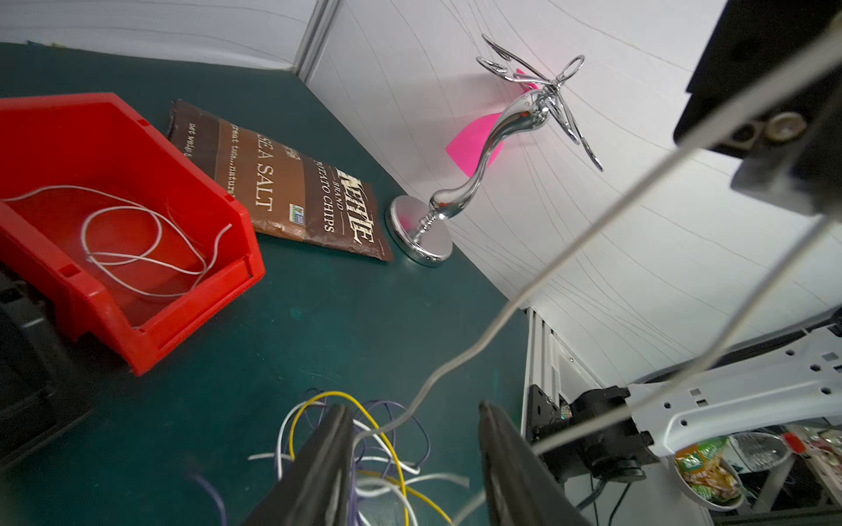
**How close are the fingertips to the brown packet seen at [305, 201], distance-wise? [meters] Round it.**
0.34 m

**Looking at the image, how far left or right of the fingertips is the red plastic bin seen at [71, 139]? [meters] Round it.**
left 0.27 m

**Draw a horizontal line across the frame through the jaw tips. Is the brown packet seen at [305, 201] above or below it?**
above

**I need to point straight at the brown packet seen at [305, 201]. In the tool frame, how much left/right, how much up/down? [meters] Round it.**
left 0.14 m, down 0.03 m

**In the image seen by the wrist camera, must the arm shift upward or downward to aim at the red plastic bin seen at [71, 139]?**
up

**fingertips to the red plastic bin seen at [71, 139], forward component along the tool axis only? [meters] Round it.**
0.18 m

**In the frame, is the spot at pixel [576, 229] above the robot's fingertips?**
yes

